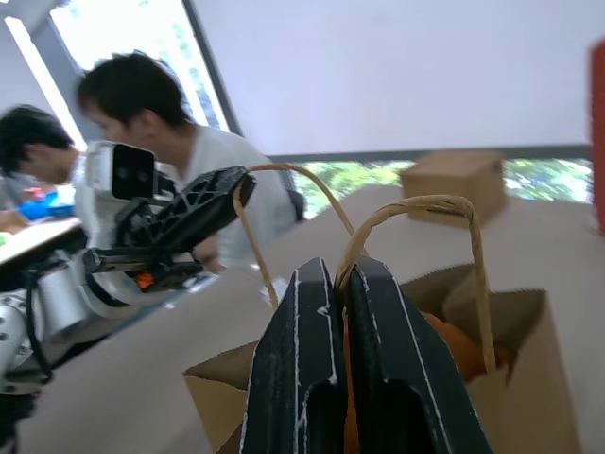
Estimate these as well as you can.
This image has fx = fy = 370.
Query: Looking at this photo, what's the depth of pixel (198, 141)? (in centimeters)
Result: 87.1 cm or so.
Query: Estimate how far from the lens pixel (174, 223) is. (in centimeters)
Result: The camera is 21.9 cm from pixel (174, 223).
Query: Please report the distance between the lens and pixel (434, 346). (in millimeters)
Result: 64 mm or so.
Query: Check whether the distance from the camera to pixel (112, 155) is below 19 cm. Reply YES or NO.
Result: NO.
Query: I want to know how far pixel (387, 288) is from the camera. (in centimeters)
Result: It's about 7.5 cm away.
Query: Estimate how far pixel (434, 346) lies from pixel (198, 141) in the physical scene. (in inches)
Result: About 34.5 in apart.
